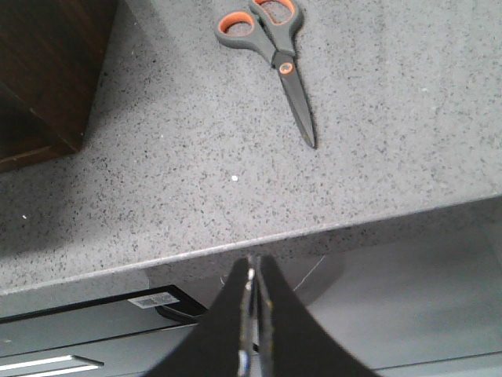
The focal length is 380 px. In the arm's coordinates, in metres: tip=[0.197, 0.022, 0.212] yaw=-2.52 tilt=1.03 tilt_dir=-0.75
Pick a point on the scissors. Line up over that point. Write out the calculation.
Scissors: pixel (278, 51)
Where the gripper would land: (320, 355)
Offset right in the picture: about -0.002 m
Offset up in the picture: about 0.235 m
Picture right, in the arm's axes = (cos(yaw), sin(yaw)) = (cos(-2.52), sin(-2.52)) = (-0.813, -0.582)
Picture up, in the arm's axes = (-sin(yaw), cos(yaw)) = (0.582, -0.813)
Move = offset right * picture right + offset up * picture up = -0.002 * (-0.813, -0.582) + 0.235 * (0.582, -0.813) = (0.138, -0.190) m
New position = tip + move = (0.197, 0.022) + (0.138, -0.190) = (0.335, -0.168) m
Distance to move = sqrt(0.138^2 + (-0.190)^2) = 0.235 m
Lined up already (within 0.02 m)? 0.235 >= 0.02, so no
